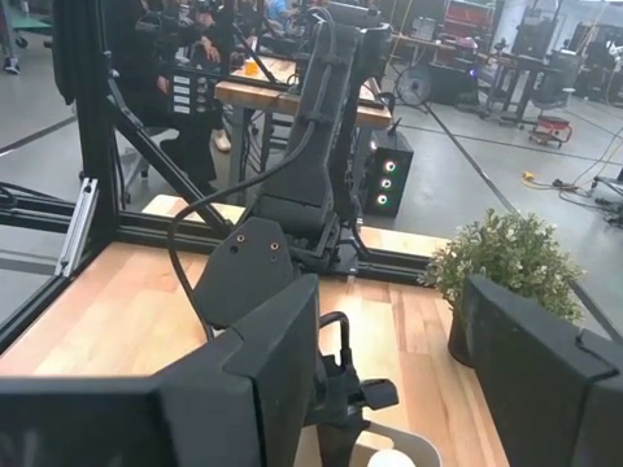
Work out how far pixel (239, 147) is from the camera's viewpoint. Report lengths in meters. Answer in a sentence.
Relative to the camera, pixel (239, 147) sits at a depth of 1.952 m.
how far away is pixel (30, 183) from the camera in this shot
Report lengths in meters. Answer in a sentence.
The range from the camera to pixel (30, 183) is 2.439 m.
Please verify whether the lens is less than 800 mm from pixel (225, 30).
no
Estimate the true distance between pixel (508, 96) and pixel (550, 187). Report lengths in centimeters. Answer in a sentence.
The direct distance between pixel (508, 96) and pixel (550, 187) works out to 149.3 cm.
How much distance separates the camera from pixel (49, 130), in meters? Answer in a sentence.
Pixel (49, 130) appears at a camera distance of 3.102 m.
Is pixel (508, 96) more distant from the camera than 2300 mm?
yes
